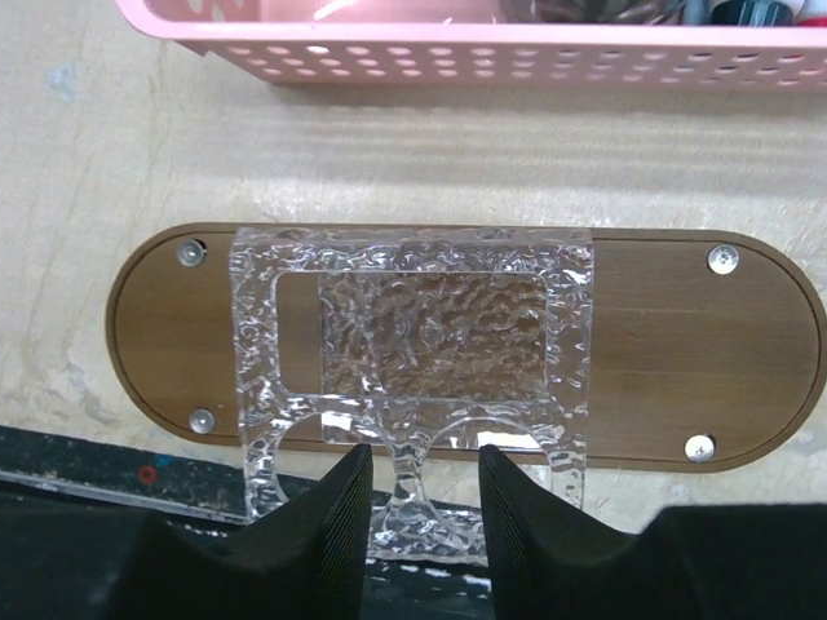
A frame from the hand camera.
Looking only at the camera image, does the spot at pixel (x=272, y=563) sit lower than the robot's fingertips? Yes.
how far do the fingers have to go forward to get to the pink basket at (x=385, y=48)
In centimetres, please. 11.1cm along the approach axis.
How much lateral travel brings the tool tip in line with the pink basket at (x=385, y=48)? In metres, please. About 0.012m to the left.
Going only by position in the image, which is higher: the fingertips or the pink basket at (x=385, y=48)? In the image, the pink basket at (x=385, y=48) appears higher than the fingertips.
